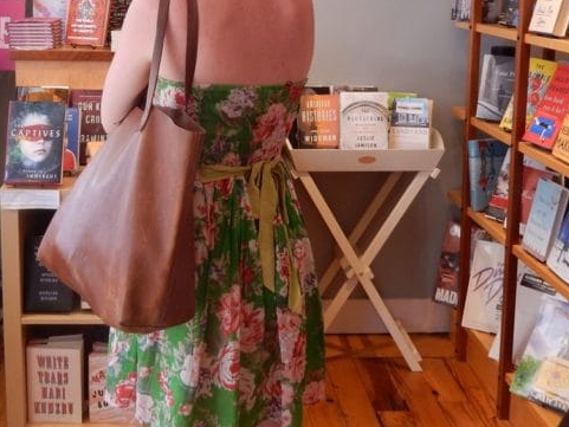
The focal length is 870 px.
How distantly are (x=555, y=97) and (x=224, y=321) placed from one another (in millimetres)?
1491

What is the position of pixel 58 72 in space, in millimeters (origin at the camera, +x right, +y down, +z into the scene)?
(-754, -468, 2824)

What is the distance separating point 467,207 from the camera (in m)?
3.30

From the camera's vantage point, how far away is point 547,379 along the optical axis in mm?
2775

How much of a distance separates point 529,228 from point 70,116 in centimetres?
150

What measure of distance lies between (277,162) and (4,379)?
6.03ft

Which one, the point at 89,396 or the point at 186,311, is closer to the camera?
the point at 186,311

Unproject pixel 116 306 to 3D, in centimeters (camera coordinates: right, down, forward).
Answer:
(-29, 16, 150)

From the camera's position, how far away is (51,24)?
9.25 feet

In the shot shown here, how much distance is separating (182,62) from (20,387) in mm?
1568

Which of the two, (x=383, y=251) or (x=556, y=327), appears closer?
(x=556, y=327)

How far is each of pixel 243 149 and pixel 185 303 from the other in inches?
12.6

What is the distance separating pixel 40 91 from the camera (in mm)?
2642

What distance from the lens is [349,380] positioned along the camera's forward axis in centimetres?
327

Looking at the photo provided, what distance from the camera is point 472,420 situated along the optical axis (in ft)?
9.94

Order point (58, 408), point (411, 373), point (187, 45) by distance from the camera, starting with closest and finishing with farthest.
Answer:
point (187, 45) → point (58, 408) → point (411, 373)

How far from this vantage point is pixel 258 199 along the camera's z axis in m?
1.70

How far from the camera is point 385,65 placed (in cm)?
341

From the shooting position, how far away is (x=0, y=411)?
2913mm

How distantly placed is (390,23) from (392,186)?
0.63 meters

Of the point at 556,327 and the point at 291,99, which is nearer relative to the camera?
the point at 291,99

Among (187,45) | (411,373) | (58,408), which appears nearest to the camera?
(187,45)

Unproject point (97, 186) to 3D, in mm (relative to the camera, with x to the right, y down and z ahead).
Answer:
(-331, -48, 1518)
